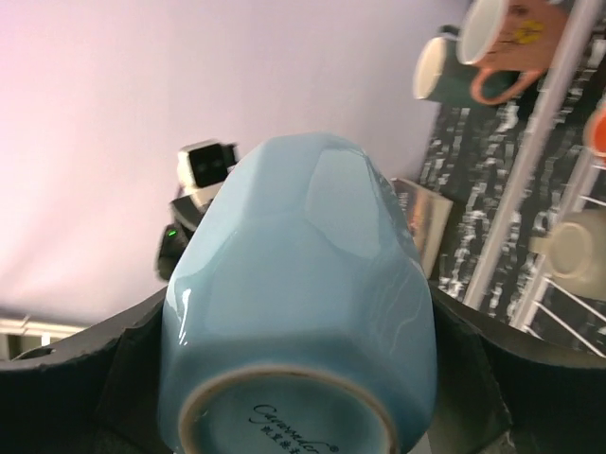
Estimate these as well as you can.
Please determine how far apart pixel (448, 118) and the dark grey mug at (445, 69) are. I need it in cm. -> That's roughly 21.7 centimetres.
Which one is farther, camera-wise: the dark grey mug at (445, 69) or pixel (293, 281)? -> I think the dark grey mug at (445, 69).
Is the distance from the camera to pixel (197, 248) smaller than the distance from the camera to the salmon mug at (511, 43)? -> yes
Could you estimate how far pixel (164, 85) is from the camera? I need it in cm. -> 69.6 centimetres or so.
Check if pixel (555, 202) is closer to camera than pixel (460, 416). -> no
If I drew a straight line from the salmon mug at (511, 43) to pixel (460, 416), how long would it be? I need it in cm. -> Best guess: 42.6 centimetres.
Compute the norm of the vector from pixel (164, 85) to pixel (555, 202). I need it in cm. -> Roughly 66.3 centimetres in a straight line.
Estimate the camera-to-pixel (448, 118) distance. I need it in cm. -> About 67.5 centimetres from the camera.
